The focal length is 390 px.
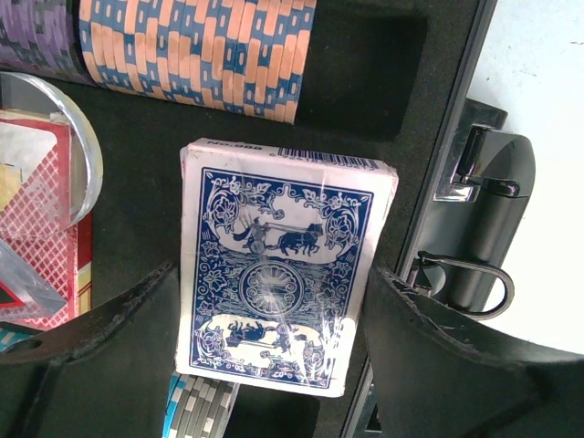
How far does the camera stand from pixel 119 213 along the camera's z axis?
14.9cm

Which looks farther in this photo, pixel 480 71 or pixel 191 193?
pixel 480 71

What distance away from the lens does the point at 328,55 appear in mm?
136

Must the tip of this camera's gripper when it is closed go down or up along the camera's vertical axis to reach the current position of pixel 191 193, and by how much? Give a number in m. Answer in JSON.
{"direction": "up", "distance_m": 0.026}

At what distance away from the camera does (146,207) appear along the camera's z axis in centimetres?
14.7

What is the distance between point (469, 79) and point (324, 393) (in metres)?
0.122

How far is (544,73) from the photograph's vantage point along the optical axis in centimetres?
17.4

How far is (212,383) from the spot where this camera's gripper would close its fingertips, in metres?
0.065

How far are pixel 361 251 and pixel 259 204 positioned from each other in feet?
0.118

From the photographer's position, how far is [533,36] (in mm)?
169

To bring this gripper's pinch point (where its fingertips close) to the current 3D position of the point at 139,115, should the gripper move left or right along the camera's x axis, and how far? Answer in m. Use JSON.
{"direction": "left", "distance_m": 0.046}

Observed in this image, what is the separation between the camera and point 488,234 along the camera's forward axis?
17.7 cm

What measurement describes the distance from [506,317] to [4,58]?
0.825 feet

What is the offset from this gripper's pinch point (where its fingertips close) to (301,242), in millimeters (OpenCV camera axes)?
(10, -11, -24)

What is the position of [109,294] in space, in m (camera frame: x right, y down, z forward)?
(-0.077, 0.032, 0.162)

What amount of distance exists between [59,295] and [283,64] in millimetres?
125

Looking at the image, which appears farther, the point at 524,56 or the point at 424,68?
the point at 524,56

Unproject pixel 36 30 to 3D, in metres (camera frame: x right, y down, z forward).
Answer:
(-0.077, -0.056, 0.114)

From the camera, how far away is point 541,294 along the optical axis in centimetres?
20.9

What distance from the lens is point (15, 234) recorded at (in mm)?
141

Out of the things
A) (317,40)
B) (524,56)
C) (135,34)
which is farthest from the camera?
(524,56)

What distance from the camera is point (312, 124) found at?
0.448ft

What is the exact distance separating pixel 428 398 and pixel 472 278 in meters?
0.119

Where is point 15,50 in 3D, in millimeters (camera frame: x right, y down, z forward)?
(-87, -53, 119)

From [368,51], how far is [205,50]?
0.056 metres

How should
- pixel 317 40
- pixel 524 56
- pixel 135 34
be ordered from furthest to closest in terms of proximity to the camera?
1. pixel 524 56
2. pixel 317 40
3. pixel 135 34
